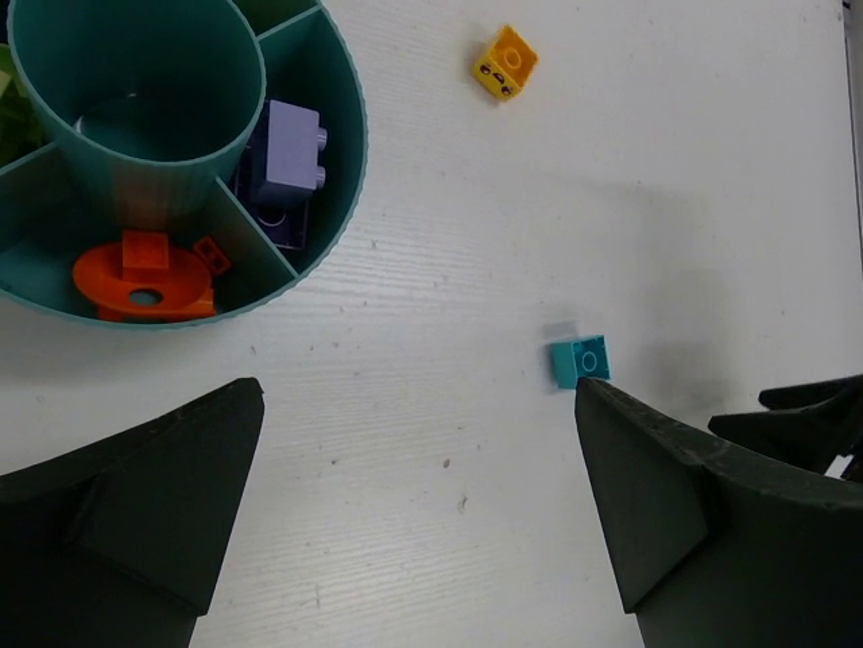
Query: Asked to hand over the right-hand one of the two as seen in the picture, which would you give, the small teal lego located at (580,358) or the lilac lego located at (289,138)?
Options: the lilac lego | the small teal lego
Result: the small teal lego
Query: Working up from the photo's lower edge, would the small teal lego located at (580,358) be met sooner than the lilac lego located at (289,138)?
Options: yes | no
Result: yes
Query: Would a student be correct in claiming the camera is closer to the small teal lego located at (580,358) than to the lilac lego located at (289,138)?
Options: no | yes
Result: no
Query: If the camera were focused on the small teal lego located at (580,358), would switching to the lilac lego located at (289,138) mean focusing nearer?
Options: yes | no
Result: yes
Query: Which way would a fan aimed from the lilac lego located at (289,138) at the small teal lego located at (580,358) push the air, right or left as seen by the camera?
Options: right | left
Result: right
